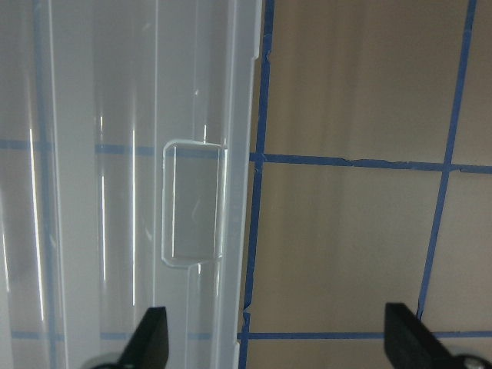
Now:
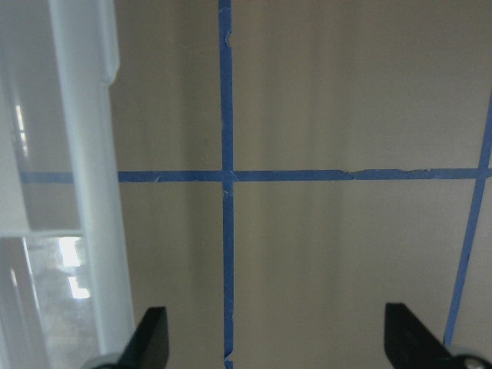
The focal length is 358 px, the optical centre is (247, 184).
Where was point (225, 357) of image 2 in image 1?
[244, 309]
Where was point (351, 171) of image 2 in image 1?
[351, 159]
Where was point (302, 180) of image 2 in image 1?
[314, 164]
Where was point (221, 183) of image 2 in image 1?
[254, 162]
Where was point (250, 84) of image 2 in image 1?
[282, 89]
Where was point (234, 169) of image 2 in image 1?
[265, 152]
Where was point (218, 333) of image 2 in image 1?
[241, 287]
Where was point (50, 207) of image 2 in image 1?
[121, 173]
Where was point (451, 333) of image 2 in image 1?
[424, 298]
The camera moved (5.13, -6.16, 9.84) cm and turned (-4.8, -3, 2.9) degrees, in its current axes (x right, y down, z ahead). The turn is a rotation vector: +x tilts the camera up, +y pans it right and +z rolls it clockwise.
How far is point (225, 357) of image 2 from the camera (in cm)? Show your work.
In image 1: (244, 309)
Lens distortion: small
Corrected for the turn = (244, 309) rotated by (4.8, 3, -2.9) degrees = (268, 276)
Parallax in y = 276 - 357 = -81 px
Pixels from centre = 276 - 184 = 92 px
Depth = (focal length * move down - pixels from centre * move ahead) / parallax = (358 * (-6.16) - 92 * 9.84) / (-81) = (-2205.28 - 905.28) / (-81) = -3110.56 / (-81) = 38.4 cm
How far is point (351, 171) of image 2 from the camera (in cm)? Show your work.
In image 1: (351, 159)
Lens distortion: small
Corrected for the turn = (351, 159) rotated by (4.8, 3, -2.9) degrees = (371, 122)
Parallax in y = 122 - 171 = -49 px
Pixels from centre = 122 - 184 = -62 px
Depth = (focal length * move down - pixels from centre * move ahead) / parallax = (358 * (-6.16) - (-62) * 9.84) / (-49) = (-2205.28 - (-610.08)) / (-49) = -1595.2 / (-49) = 32.6 cm
